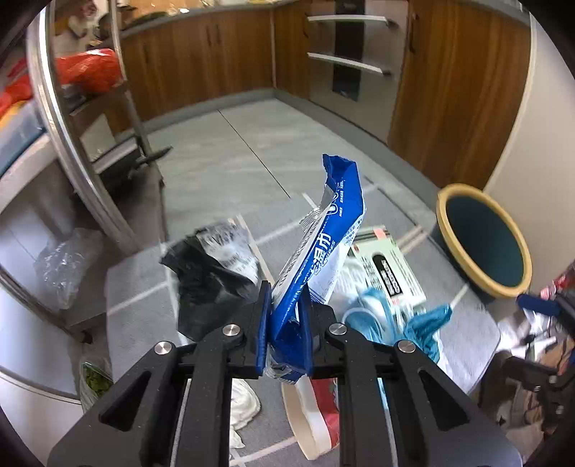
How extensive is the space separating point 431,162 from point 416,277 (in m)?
0.538

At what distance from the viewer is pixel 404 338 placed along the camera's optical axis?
159 mm

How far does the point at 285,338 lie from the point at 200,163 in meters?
0.943

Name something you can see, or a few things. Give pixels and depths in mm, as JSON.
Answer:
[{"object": "black bag", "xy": [208, 277], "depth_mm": 228}]

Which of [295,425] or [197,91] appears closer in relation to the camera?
[295,425]

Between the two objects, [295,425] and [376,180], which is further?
[376,180]

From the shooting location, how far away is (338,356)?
0.213 ft

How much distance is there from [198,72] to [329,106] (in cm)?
88.1

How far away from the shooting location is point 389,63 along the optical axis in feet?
1.745

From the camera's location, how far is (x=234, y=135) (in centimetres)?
104.0

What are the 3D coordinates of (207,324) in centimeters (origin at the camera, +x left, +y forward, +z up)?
(7.7, 19.8, -8.9)

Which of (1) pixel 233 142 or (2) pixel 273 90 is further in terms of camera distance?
(2) pixel 273 90

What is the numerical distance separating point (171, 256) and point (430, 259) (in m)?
0.347

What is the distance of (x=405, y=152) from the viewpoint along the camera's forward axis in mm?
679

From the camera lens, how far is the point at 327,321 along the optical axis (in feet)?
0.270

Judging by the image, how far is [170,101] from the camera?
1.114 m

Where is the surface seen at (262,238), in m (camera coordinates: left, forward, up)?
(0.032, 0.319, -0.004)

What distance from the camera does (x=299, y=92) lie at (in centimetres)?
113.9
